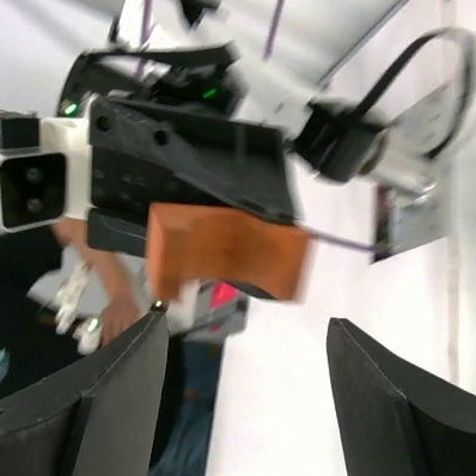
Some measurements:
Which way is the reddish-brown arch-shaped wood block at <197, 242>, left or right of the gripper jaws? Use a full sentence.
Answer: To bring the tool in line with the reddish-brown arch-shaped wood block at <197, 242>, nudge it left.
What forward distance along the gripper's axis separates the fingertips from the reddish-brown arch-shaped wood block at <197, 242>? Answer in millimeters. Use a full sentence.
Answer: Along where the gripper points, the separation between its tips and the reddish-brown arch-shaped wood block at <197, 242> is 54 mm.
